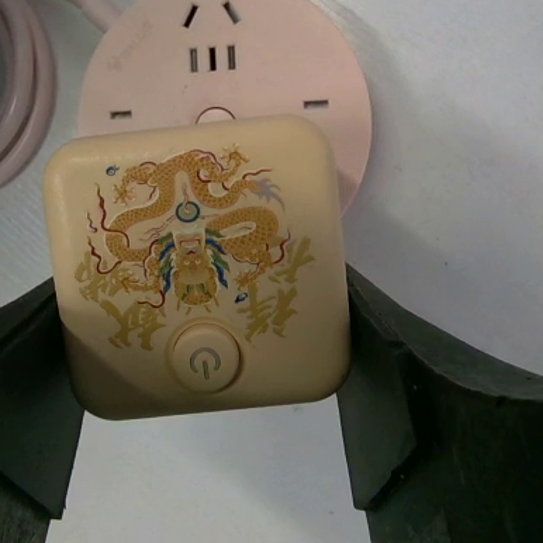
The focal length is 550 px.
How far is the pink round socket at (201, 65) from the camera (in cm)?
18.3
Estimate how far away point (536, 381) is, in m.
0.07
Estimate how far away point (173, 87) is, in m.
0.18
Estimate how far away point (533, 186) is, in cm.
19.1
